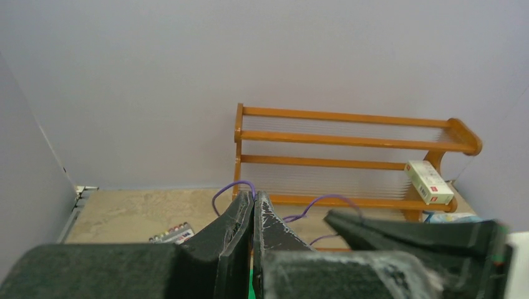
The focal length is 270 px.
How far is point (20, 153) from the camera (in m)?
0.55
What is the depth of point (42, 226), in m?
0.61
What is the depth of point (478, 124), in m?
0.74
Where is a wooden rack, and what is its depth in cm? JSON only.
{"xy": [463, 143], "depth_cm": 55.3}
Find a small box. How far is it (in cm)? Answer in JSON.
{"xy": [436, 193], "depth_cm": 57.2}
